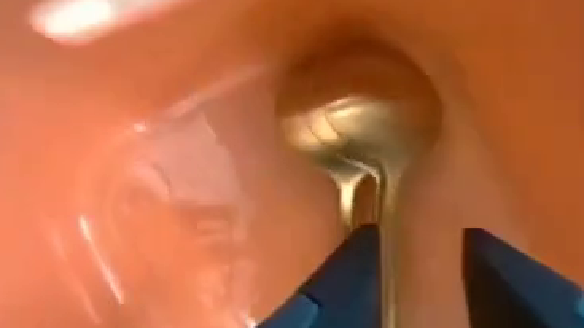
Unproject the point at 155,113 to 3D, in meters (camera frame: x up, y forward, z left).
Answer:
(0.015, 0.160, 0.039)

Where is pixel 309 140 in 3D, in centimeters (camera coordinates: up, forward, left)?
(0.6, 13.9, -0.5)

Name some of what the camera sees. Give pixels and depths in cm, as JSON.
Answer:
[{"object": "thin gold spoon", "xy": [357, 110], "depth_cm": 13.3}]

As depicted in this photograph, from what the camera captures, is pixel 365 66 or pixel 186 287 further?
pixel 186 287

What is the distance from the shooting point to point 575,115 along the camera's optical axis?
103mm

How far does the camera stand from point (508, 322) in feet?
0.232

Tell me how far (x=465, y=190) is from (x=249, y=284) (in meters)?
0.072

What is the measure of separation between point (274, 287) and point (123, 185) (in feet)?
0.177

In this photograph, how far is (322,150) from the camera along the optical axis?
0.456 ft

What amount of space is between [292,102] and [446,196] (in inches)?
2.18

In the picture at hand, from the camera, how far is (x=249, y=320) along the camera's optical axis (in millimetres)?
162

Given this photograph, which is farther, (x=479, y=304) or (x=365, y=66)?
(x=365, y=66)

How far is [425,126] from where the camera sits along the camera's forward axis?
13.5 centimetres

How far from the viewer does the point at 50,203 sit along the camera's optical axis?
0.158 metres

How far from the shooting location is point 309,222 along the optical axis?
0.160 m

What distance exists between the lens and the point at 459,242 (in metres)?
0.156

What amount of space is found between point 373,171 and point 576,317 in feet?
0.260

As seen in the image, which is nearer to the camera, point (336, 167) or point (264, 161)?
point (336, 167)
